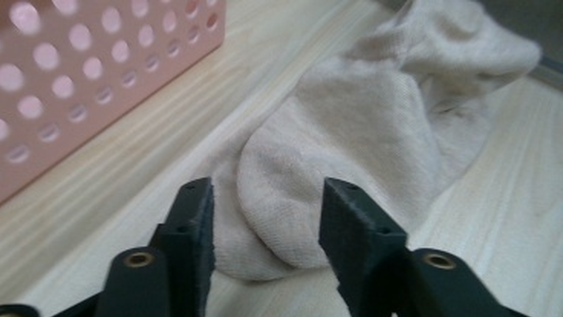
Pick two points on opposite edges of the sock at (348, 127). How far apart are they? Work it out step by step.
Real size ≈ 8.7 cm
Edges: (301, 77), (426, 210)
Size in pixels = √((426 - 301)² + (210 - 77)²) = 183 px
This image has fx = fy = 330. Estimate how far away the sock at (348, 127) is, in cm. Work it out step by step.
Distance = focal length · real size / size in pixels = 330 · 8.7 / 183 = 15.7 cm
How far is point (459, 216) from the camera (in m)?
0.157
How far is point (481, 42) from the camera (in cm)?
15.5
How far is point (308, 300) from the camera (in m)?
0.136
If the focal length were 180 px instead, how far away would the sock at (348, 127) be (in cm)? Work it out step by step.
Distance = focal length · real size / size in pixels = 180 · 8.7 / 183 = 8.6 cm
